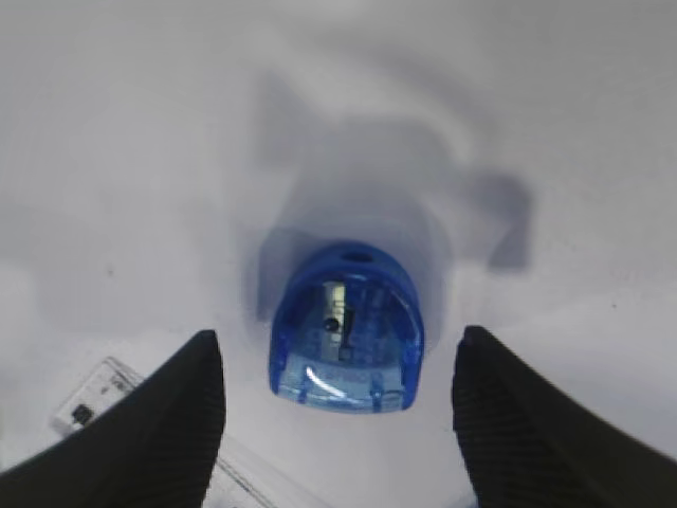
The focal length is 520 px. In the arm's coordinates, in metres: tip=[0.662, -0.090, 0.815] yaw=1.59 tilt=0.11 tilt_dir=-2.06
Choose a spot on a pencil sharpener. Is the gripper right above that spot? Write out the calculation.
Pencil sharpener: pixel (347, 327)
Spot straight below the gripper: (335, 339)
Gap right in the image ≈ 0.002 m
Gap up in the image ≈ 0.003 m
Image right, in the arm's axes = (cos(yaw), sin(yaw)) = (cos(1.59), sin(1.59)) = (-0.019, 1.000)
Image up, in the arm's axes = (-sin(yaw), cos(yaw)) = (-1.000, -0.019)
Move = gap right · image right + gap up · image up = 0.002 · (-0.019, 1.000) + 0.003 · (-1.000, -0.019) = (-0.003, 0.002) m
Target = tip + move = (0.662, -0.090) + (-0.003, 0.002) = (0.659, -0.088) m
Length of the move = √((-0.003)² + 0.002²) = 0.004 m
Lined up (within 0.02 m)? 0.004 < 0.02, so yes
